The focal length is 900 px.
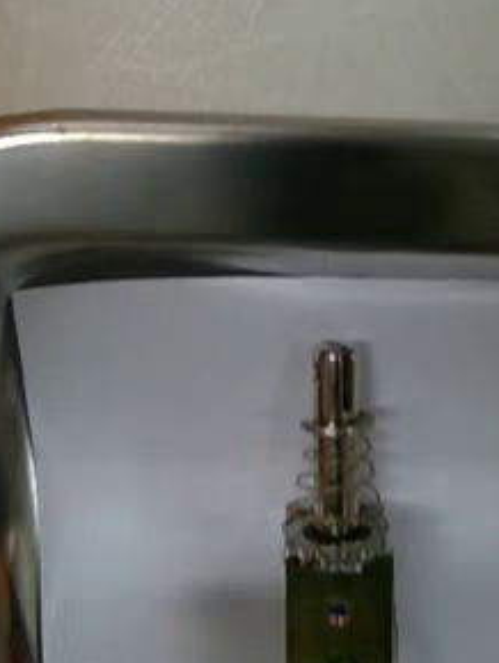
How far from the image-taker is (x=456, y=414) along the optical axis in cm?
11.7

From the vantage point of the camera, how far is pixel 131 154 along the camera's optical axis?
3.13 inches

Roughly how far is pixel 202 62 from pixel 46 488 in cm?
5.8

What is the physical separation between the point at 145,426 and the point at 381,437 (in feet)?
0.101

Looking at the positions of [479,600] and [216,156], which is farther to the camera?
[479,600]

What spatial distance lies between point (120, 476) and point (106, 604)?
0.065ft

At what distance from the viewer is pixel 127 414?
0.118 metres

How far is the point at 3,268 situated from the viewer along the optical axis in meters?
0.089

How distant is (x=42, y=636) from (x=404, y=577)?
5.1 centimetres

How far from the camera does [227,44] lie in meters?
0.105

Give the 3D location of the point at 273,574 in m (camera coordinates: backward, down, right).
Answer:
(-0.125, 0.033, 0.003)

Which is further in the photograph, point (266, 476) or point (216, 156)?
point (266, 476)

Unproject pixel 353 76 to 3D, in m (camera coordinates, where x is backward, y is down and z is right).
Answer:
(-0.106, -0.031, 0.012)

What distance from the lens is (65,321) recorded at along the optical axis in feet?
0.370

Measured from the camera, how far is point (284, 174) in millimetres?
79

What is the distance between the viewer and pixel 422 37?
0.104m

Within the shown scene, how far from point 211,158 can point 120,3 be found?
36 millimetres

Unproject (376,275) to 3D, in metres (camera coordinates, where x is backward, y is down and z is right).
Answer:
(-0.110, -0.007, 0.016)

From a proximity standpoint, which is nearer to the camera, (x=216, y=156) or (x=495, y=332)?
(x=216, y=156)

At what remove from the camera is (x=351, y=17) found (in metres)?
0.104
